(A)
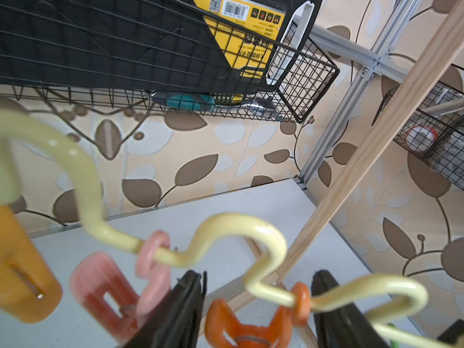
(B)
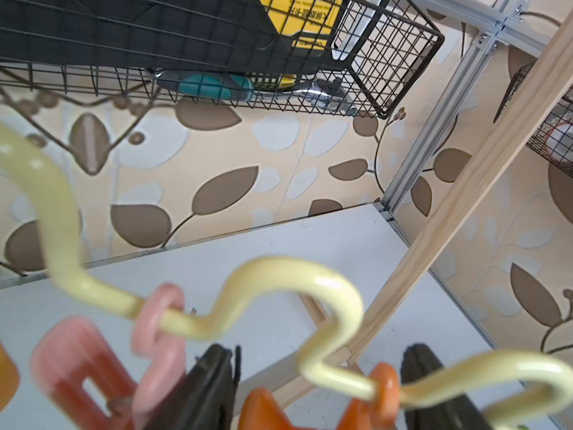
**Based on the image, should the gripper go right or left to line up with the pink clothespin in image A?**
left

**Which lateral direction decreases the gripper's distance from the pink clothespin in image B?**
left

